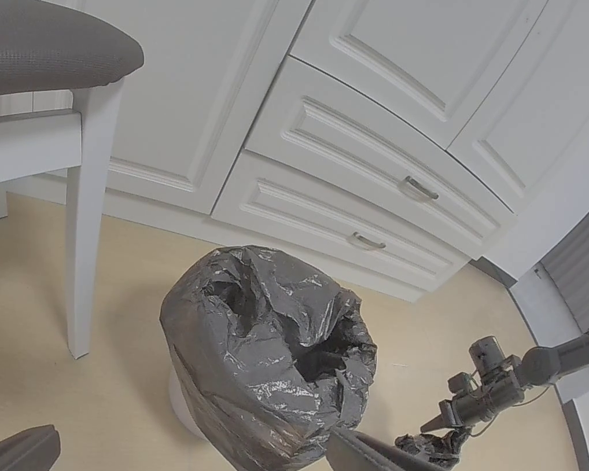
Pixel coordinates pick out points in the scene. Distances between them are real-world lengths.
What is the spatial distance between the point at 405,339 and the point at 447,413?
1.383 ft

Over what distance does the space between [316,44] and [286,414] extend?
524mm

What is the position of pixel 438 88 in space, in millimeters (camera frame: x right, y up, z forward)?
(287, 280, 565)

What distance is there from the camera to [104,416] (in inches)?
12.53

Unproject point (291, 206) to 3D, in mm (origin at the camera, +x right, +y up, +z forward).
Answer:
(-5, 63, 683)

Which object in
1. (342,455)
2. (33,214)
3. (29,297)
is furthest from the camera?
(33,214)

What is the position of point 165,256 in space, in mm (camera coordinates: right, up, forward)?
(-277, -40, 609)

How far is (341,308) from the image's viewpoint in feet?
1.273

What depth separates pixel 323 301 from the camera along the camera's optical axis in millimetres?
382

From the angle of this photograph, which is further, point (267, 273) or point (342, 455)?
point (267, 273)

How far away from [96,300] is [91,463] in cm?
28.2

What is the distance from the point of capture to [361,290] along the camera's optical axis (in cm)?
94.2

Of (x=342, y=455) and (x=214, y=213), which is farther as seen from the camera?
(x=214, y=213)

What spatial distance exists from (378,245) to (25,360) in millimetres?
799

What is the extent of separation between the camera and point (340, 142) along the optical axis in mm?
592

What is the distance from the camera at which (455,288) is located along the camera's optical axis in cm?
147.8

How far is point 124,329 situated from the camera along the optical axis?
17.15 inches

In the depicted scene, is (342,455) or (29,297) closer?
(342,455)

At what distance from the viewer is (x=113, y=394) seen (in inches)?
13.72

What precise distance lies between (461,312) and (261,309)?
1290 mm

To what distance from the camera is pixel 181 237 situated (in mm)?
676

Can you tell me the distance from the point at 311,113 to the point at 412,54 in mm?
215

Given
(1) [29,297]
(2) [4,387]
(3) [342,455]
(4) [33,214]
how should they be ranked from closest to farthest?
(3) [342,455] < (2) [4,387] < (1) [29,297] < (4) [33,214]
